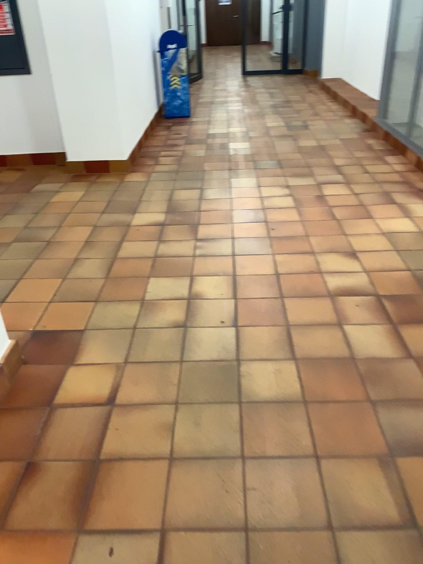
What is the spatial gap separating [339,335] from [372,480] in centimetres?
76

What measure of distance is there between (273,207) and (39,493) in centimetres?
259

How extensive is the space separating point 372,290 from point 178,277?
41.7 inches

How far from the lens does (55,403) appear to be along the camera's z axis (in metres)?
1.85

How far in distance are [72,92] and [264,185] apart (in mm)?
1886

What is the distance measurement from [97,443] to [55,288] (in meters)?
1.18

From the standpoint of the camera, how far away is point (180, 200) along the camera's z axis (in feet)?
12.3

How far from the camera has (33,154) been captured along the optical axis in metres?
4.78

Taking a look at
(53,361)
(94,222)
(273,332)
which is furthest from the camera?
(94,222)

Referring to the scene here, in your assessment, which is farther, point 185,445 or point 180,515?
point 185,445

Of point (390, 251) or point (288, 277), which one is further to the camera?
point (390, 251)

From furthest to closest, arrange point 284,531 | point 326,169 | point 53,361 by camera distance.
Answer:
1. point 326,169
2. point 53,361
3. point 284,531

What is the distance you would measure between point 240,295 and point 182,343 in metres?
0.49

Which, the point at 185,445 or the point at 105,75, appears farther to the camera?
the point at 105,75

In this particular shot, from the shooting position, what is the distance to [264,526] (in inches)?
54.2

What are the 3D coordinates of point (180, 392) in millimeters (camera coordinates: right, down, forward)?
(-120, 465, 1880)

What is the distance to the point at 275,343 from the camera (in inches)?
83.8

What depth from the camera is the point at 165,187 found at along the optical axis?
4.03 meters

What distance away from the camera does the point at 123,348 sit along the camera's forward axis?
2145 millimetres

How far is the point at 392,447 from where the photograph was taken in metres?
1.61

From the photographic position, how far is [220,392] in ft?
6.14

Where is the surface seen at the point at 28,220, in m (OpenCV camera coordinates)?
(-1.36, -0.42, 3.52)

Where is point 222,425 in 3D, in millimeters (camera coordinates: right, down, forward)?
(44, 546, 1718)
